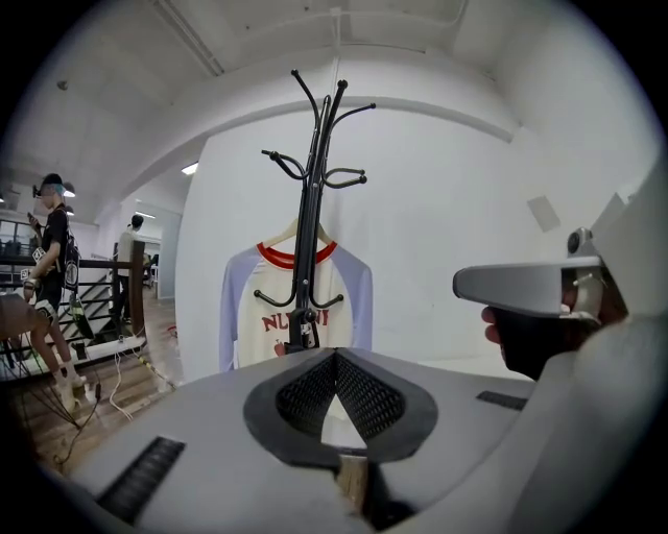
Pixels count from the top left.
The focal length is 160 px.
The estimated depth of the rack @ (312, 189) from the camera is 383mm.
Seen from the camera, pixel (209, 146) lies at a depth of 876mm.
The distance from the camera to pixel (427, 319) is 624mm.
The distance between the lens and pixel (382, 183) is 677mm.
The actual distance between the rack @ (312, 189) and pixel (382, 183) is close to 453mm.
